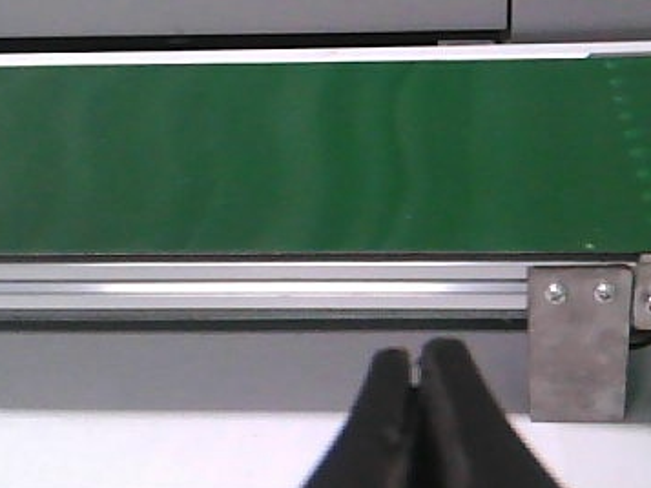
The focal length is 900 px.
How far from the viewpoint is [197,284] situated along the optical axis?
1.016ft

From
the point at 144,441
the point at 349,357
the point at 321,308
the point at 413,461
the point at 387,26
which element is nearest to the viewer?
the point at 413,461

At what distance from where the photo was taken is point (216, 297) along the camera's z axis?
0.31 metres

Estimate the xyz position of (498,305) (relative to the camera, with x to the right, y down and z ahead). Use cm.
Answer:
(5.7, 2.0, 29.5)

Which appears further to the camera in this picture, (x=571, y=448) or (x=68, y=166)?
(x=68, y=166)

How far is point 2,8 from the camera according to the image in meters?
0.62

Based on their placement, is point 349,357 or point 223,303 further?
point 349,357

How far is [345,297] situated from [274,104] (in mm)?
118

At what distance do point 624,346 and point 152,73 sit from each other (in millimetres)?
248

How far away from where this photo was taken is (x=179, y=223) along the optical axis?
1.049 feet

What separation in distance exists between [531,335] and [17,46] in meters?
0.47

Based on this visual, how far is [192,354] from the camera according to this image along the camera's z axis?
1.216ft

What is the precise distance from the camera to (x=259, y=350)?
0.37 meters

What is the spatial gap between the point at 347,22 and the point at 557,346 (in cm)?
35.2

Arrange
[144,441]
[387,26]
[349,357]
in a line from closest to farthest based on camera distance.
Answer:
[144,441]
[349,357]
[387,26]

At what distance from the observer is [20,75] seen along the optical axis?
434 mm

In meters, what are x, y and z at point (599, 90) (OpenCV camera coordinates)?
(0.116, -0.065, 0.370)

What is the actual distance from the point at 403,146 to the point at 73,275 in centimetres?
12.8

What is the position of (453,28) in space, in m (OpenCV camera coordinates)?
(0.085, -0.144, 0.586)

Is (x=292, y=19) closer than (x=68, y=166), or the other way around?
(x=68, y=166)

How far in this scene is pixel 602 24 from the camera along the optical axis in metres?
0.57

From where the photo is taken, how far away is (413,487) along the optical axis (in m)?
0.08

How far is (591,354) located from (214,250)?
13.1 centimetres
